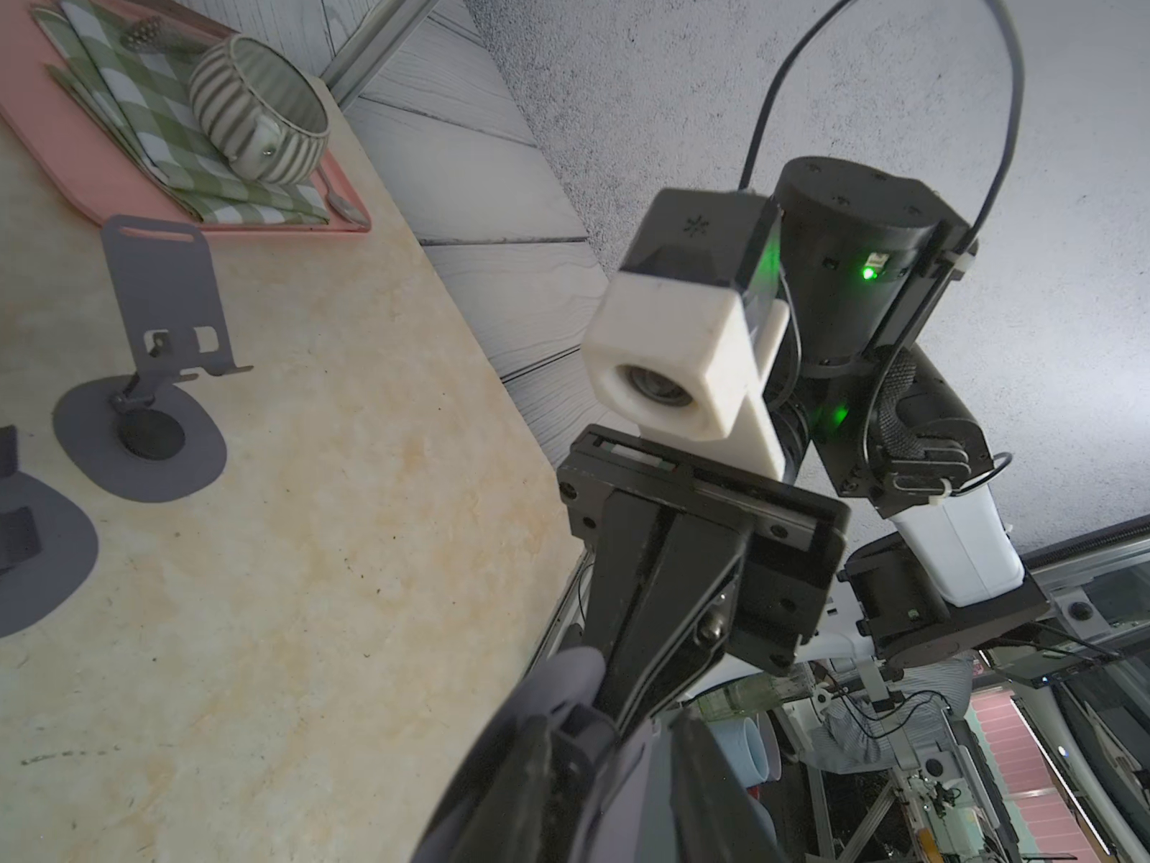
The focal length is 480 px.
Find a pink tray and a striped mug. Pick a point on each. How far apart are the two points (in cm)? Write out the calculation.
Pink tray: at (70, 151), depth ≈ 34.0 cm
Striped mug: at (257, 106), depth ≈ 40.1 cm
Gap across the image ≈ 11.2 cm
Depth gap = 40.1 - 34.0 = 6.1 cm
Distance = √(gap across the image² + depth gap²) = √(11.2² + 6.1²) = 12.8 cm
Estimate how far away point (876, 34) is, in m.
0.524
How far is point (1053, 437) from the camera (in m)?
0.607
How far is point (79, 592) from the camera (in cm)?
26.2
